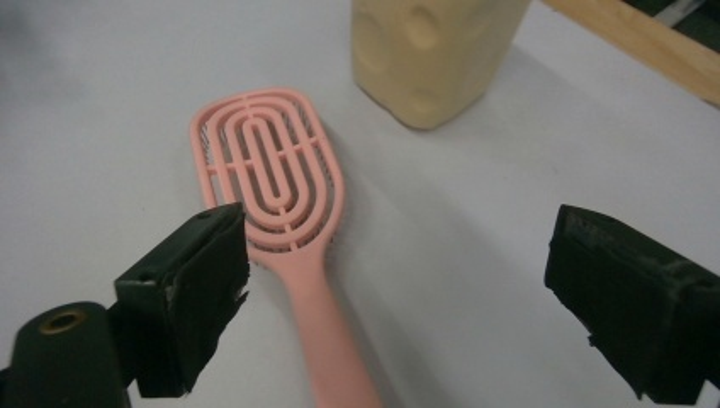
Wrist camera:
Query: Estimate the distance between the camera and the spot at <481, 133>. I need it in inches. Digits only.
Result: 10.1
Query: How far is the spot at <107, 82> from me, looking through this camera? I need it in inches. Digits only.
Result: 10.5
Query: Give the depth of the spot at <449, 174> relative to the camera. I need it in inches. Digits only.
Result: 9.5
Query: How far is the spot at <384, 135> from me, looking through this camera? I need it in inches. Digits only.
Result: 10.0
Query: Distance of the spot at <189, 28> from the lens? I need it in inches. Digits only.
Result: 11.6
